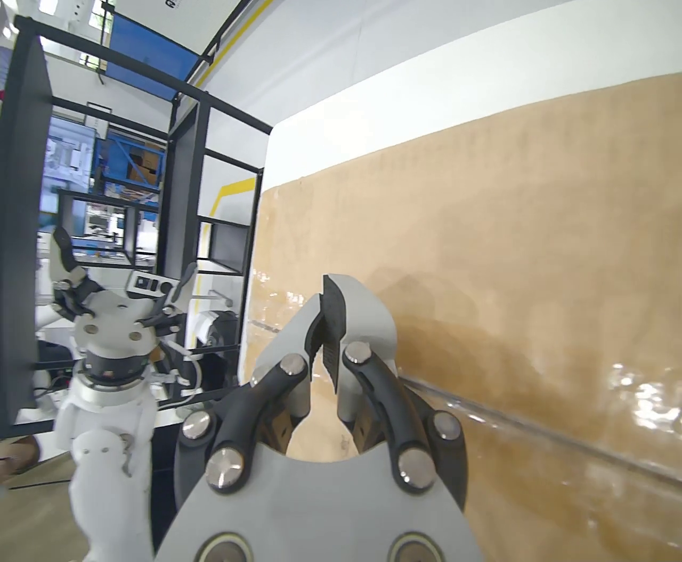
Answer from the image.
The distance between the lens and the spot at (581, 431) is 8.0 cm.
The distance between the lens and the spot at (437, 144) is 12.5 cm.
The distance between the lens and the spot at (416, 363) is 12.4 cm.
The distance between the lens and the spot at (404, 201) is 13.3 cm.
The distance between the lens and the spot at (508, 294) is 9.7 cm.
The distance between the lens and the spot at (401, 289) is 13.0 cm.
